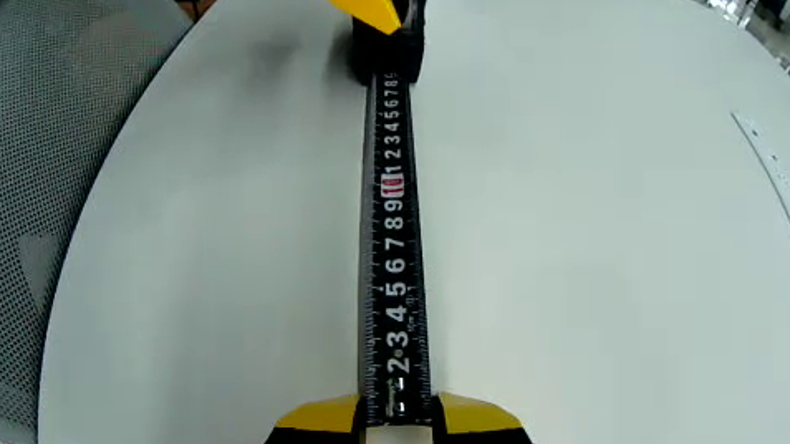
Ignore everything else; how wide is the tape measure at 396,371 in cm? roughly 2.4 centimetres
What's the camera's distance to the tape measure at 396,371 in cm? roughly 11.3 centimetres
